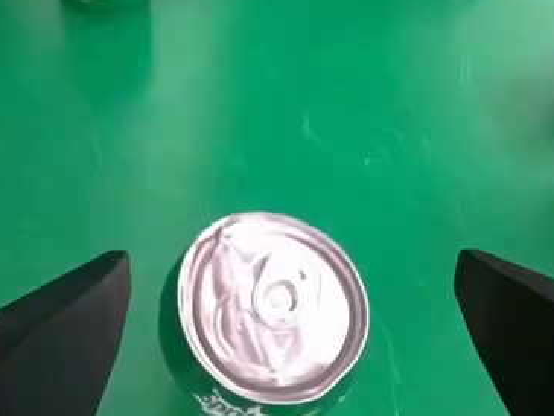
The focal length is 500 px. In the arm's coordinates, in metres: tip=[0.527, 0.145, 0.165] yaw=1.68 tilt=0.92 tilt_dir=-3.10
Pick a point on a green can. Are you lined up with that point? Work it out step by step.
Green can: at (274, 307)
Going straight down, the gripper lands at: (287, 315)
Gap right in the image ≈ -0.003 m
Gap up in the image ≈ 0.002 m
Image right, in the arm's axes = (cos(yaw), sin(yaw)) = (cos(1.68), sin(1.68)) = (-0.109, 0.994)
Image up, in the arm's axes = (-sin(yaw), cos(yaw)) = (-0.994, -0.109)
Move = gap right × image right + gap up × image up = -0.003 × (-0.109, 0.994) + 0.002 × (-0.994, -0.109) = (-0.002, -0.003) m
Goal = tip + move = (0.527, 0.145) + (-0.002, -0.003) = (0.525, 0.142) m
Length of the move = √((-0.002)² + (-0.003)²) = 0.004 m
Lined up (within 0.02 m)? 0.004 < 0.02, so yes
